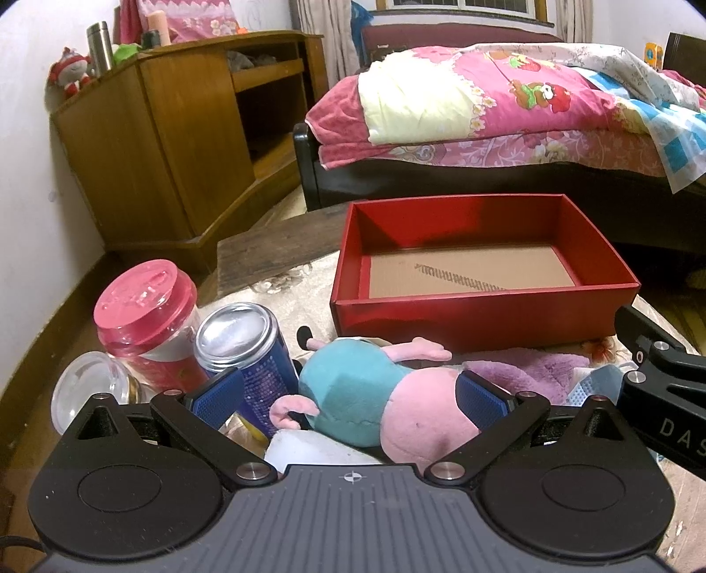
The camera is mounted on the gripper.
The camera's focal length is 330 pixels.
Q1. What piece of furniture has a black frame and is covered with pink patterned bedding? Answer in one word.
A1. Bed

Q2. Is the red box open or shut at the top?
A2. Open at the top

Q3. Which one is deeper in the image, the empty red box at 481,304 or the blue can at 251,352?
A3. I think the empty red box.

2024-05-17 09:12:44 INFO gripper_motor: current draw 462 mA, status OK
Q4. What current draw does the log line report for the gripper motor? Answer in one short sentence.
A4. The log reports a current draw of 462 mA.

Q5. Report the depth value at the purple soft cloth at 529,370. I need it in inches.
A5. That's 10.0 in.

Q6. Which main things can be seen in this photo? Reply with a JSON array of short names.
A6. ["bed", "wooden cabinet", "box", "plush toy", "jar", "can", "purple cloth", "curtains", "robot gripper"]

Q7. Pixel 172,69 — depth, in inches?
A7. Roughly 22.3 in from the viewpoint.

